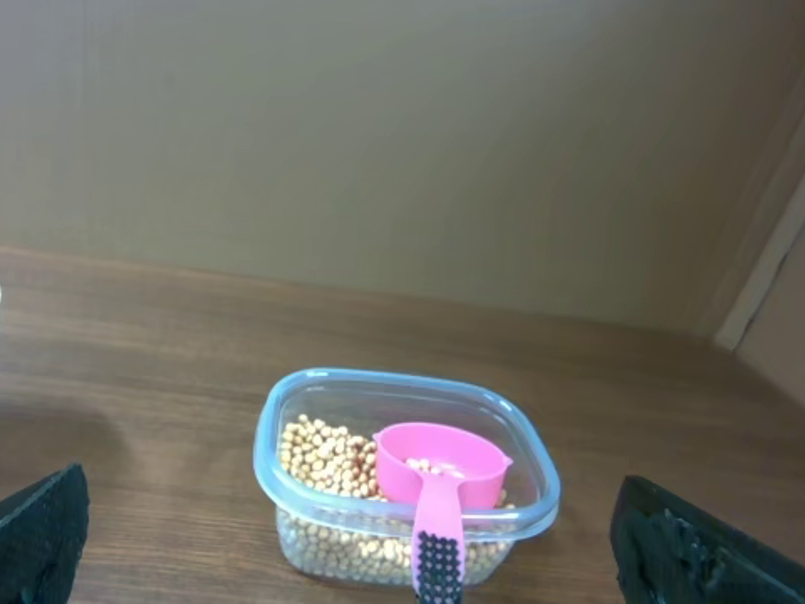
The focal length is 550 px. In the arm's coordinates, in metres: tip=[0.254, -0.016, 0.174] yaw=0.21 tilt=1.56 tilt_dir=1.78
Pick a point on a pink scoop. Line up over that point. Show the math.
Pink scoop: at (470, 462)
Where the gripper would land: below the picture
Error right in the picture ≈ 0.095 m
Error up in the picture ≈ 0.187 m
Picture right, in the arm's axes = (cos(yaw), sin(yaw)) = (cos(0.21), sin(0.21)) = (0.978, 0.208)
Picture up, in the arm's axes = (-sin(yaw), cos(yaw)) = (-0.208, 0.978)
Move = error right * picture right + error up * picture up = 0.095 * (0.978, 0.208) + 0.187 * (-0.208, 0.978) = (0.054, 0.203) m
New position = tip + move = (0.254, -0.016) + (0.054, 0.203) = (0.308, 0.187) m
Length of the move = sqrt(0.054^2 + 0.203^2) = 0.210 m
Lined up already (within 0.02 m)? 0.210 >= 0.02, so no
